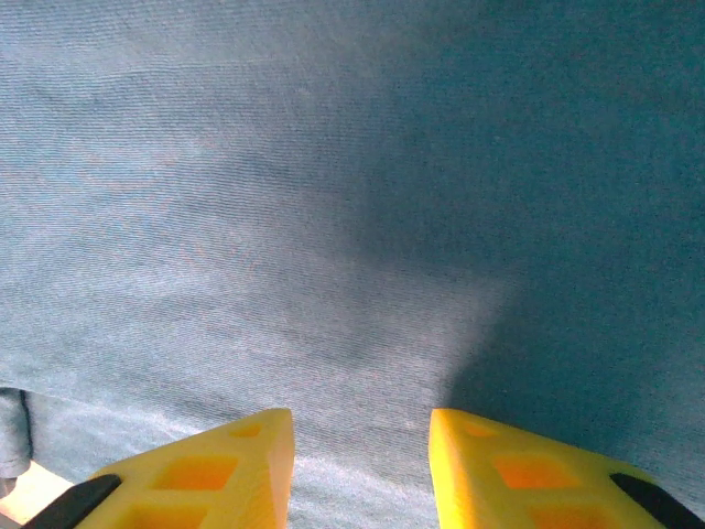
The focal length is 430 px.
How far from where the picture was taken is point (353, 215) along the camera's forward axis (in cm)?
8.7

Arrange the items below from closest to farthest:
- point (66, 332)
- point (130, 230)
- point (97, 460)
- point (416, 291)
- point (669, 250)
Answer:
point (669, 250)
point (416, 291)
point (130, 230)
point (66, 332)
point (97, 460)

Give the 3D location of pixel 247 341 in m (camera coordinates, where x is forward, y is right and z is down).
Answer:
(0.118, -0.029, 0.020)

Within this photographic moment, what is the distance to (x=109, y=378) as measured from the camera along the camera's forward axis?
0.146 metres

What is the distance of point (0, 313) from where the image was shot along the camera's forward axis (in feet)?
0.511

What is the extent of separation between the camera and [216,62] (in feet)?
0.273

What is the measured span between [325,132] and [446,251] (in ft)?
0.105

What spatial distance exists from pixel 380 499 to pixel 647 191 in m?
0.106

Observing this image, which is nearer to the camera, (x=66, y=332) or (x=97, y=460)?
(x=66, y=332)

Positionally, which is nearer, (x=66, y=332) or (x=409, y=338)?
(x=409, y=338)

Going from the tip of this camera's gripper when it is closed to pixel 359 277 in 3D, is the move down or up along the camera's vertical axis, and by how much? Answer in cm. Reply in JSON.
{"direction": "up", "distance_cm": 3.3}

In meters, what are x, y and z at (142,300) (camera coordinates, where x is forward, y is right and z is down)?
(0.127, -0.063, 0.009)

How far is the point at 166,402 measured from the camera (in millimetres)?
139

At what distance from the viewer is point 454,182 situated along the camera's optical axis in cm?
7.5

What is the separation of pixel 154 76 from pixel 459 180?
0.222 ft

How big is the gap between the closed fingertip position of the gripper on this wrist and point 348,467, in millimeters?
37

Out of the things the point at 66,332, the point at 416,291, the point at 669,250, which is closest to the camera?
the point at 669,250

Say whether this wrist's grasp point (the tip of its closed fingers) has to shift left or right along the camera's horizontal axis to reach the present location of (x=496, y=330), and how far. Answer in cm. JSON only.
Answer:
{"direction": "right", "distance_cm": 2.7}

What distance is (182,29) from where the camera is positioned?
8.3cm

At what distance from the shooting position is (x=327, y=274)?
0.097 metres

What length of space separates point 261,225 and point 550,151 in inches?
2.39

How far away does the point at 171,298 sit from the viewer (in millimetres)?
121

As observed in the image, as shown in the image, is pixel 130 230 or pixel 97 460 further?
pixel 97 460

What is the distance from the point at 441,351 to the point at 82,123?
0.103 m

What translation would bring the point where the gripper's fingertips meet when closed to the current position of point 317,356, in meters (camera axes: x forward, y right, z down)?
(0.018, -0.011, -0.012)

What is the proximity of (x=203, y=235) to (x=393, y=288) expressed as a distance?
0.050 m

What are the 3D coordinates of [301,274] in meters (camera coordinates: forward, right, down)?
(0.100, -0.012, 0.001)
